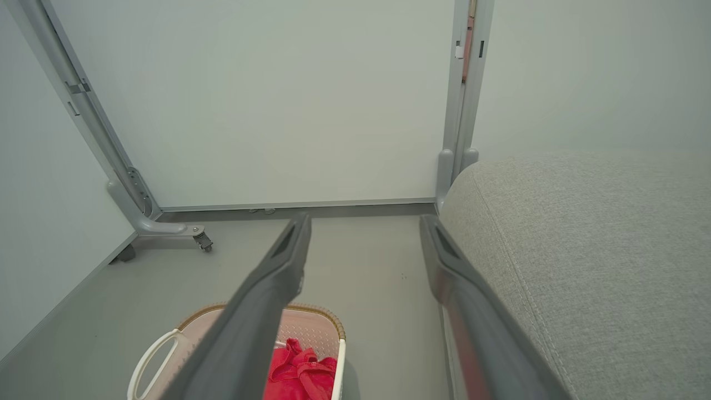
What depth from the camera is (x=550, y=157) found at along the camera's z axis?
42.5 cm

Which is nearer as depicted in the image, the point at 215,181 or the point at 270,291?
the point at 270,291

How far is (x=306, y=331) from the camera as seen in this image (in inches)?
19.49

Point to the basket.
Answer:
(161, 355)

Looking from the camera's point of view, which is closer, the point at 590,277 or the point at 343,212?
the point at 590,277

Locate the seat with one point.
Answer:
(589,250)

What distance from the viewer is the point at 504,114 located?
0.696m

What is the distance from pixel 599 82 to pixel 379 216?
0.674 metres

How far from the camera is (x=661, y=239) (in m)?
0.252

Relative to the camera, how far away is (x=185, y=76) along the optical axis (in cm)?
69.4

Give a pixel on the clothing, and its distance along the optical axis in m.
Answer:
(296, 369), 0.447 m

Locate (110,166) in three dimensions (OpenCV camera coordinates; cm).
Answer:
(-68.2, -9.6, 74.2)

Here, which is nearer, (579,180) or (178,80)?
(579,180)

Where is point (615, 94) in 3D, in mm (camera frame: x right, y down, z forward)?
(645, -265, 643)

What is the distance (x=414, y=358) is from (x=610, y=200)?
16.57 inches

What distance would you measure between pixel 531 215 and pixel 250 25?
692mm

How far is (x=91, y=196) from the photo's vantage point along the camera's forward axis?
0.690m

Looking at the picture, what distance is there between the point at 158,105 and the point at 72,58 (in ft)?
0.763

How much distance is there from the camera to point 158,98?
2.392 feet

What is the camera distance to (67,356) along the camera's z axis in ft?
1.956
